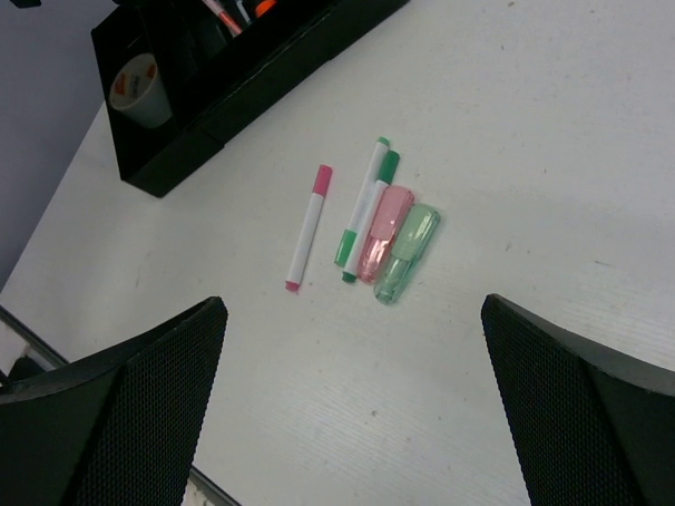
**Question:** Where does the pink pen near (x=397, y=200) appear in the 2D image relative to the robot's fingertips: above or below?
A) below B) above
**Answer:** B

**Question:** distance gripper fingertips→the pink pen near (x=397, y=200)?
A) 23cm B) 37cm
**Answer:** A

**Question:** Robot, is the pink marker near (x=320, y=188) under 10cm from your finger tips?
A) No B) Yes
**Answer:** A

